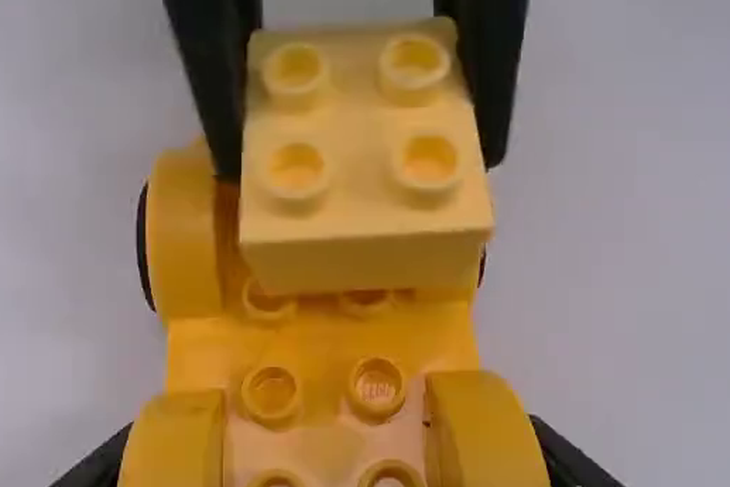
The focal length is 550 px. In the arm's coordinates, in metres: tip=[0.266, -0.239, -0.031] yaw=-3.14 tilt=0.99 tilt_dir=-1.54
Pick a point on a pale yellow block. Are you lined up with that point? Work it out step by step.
Pale yellow block: pixel (365, 213)
Spot straight below the gripper: (335, 448)
Offset right in the picture ≈ 0.005 m
Offset up in the picture ≈ 0.021 m
Picture right, in the arm's axes = (cos(yaw), sin(yaw)) = (cos(-3.14), sin(-3.14)) = (-1.000, -0.002)
Picture up, in the arm's axes = (-sin(yaw), cos(yaw)) = (0.002, -1.000)
Move = offset right × picture right + offset up × picture up = 0.005 × (-1.000, -0.002) + 0.021 × (0.002, -1.000) = (-0.005, -0.021) m
New position = tip + move = (0.266, -0.239) + (-0.005, -0.021) = (0.261, -0.260) m
Distance to move = √((-0.005)² + (-0.021)²) = 0.022 m
Lined up (within 0.02 m)? 0.022 ≥ 0.02, so no
